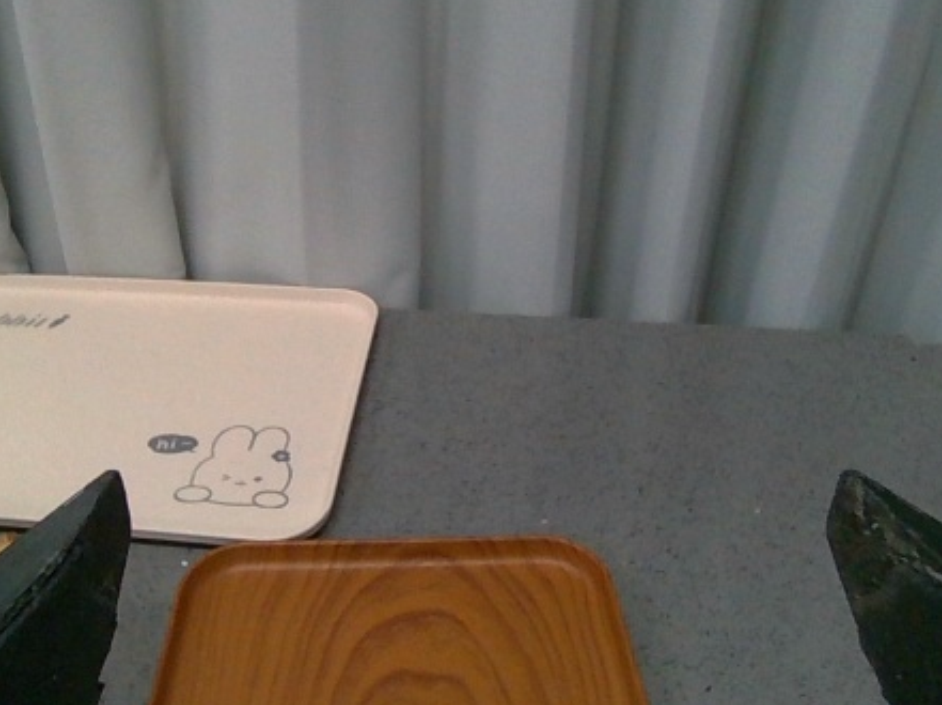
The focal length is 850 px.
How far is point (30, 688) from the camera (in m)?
0.08
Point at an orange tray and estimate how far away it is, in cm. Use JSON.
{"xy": [336, 669], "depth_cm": 40.6}
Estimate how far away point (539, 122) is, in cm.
61.2
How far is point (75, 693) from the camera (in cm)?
8.6
